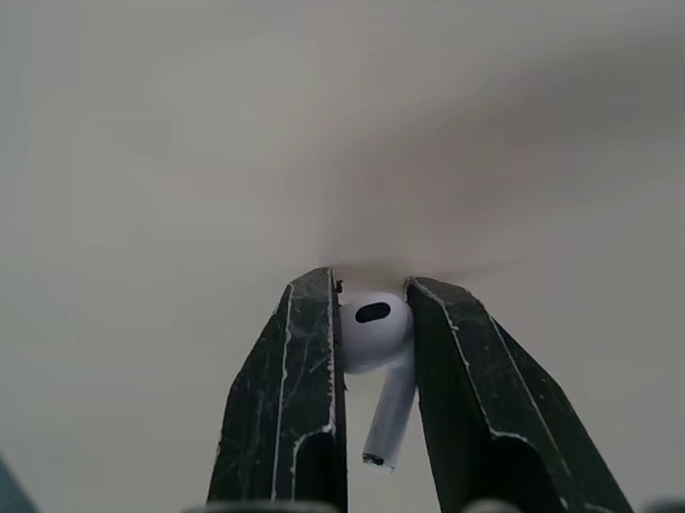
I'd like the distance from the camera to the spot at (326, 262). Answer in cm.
10.8 cm
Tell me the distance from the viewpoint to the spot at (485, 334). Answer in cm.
7.4 cm
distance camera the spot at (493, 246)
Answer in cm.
10.3 cm
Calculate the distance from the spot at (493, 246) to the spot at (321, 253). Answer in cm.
3.5 cm
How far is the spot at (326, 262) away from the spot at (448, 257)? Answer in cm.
2.5 cm
